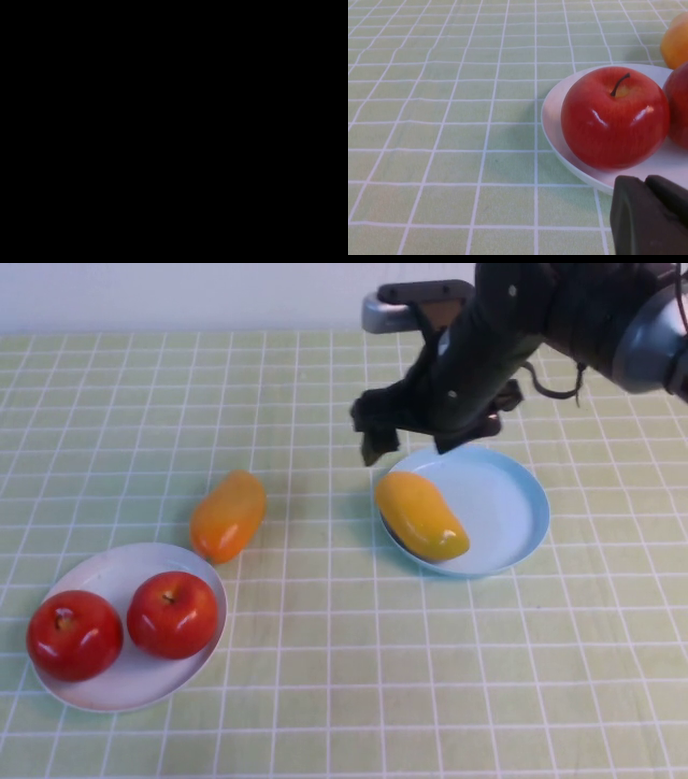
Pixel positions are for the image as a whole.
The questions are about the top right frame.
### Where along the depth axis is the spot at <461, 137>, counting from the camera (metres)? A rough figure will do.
Roughly 0.32 m.

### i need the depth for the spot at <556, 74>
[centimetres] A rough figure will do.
The depth is 39 cm.

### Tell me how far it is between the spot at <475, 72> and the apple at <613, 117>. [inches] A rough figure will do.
9 in

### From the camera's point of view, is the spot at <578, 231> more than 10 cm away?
yes

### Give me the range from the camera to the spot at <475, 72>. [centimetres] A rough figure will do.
Close to 40 cm.

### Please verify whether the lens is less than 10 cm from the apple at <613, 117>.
no

